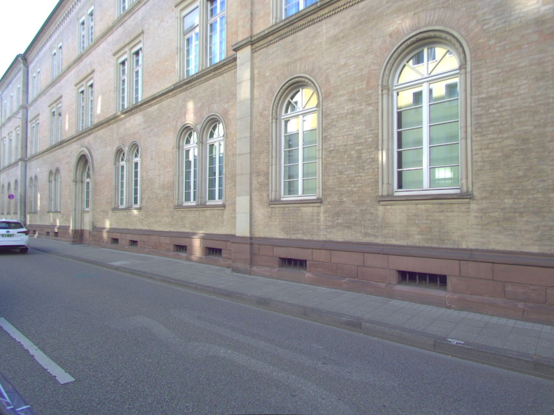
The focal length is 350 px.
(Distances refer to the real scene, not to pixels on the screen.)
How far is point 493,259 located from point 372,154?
2661 mm

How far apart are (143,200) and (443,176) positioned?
10.9 m

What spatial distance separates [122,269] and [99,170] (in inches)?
333

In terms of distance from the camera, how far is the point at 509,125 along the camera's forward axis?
5.18 m

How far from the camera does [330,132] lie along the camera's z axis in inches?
286

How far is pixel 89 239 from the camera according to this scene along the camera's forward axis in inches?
674

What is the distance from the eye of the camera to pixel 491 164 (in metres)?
5.32

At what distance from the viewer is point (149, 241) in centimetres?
1294

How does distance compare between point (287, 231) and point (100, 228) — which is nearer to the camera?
point (287, 231)

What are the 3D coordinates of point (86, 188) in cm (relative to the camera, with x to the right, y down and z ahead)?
(-1088, -107, 1949)

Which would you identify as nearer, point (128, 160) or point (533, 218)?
point (533, 218)

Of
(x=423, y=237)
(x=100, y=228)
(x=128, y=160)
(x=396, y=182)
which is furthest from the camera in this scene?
(x=100, y=228)

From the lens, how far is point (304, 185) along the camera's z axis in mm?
8096

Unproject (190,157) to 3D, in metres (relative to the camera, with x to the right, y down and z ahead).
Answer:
(-2.92, -1.65, 11.60)

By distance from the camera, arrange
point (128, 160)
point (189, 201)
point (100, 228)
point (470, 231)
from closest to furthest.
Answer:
point (470, 231), point (189, 201), point (128, 160), point (100, 228)

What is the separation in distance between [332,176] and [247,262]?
311cm

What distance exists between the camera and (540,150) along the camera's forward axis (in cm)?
493

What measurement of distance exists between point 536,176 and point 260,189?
18.0 ft

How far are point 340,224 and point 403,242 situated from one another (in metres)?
1.33

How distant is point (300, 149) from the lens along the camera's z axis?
8.14 metres

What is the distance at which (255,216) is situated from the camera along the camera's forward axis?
8.76m

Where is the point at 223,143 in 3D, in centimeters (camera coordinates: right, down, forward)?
(-157, -185, 1014)

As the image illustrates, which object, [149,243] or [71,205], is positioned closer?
[149,243]
